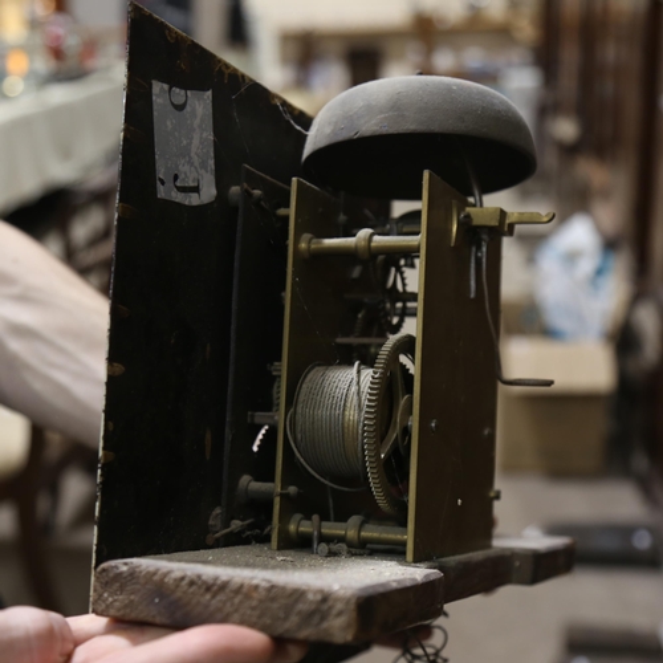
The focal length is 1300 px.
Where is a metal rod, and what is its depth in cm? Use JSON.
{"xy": [360, 245], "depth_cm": 58.6}
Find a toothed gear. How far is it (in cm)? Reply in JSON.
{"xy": [385, 417], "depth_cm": 57.2}
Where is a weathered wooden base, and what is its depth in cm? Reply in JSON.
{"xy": [312, 589], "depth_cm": 47.7}
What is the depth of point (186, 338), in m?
0.58
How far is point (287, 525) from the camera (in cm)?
58.2
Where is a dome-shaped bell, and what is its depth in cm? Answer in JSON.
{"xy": [418, 139], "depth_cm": 61.9}
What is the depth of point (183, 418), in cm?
57.6
